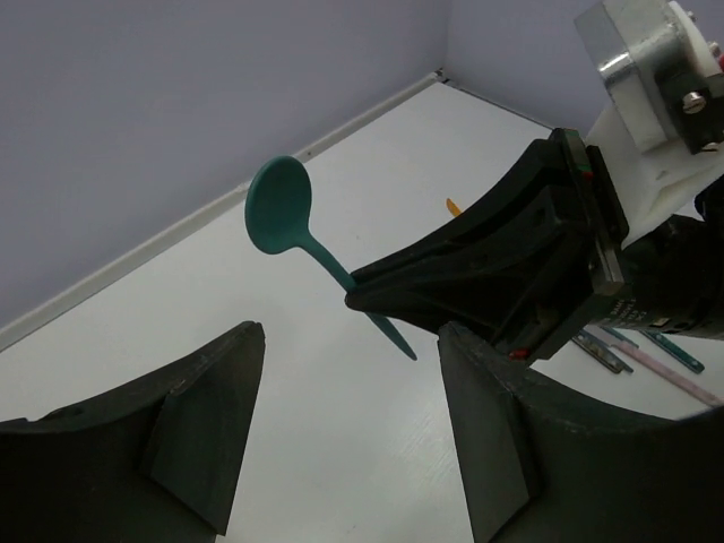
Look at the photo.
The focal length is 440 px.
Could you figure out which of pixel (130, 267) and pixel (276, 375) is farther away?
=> pixel (130, 267)
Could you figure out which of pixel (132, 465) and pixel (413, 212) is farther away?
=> pixel (413, 212)
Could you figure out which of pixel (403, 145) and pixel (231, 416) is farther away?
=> pixel (403, 145)
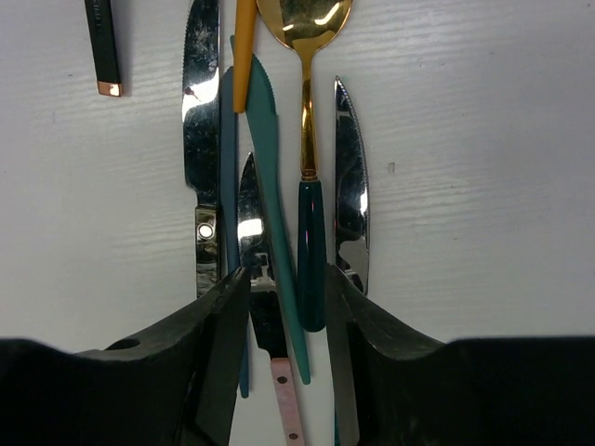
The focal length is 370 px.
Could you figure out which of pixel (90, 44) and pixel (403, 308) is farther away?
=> pixel (403, 308)
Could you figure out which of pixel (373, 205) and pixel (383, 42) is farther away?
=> pixel (373, 205)
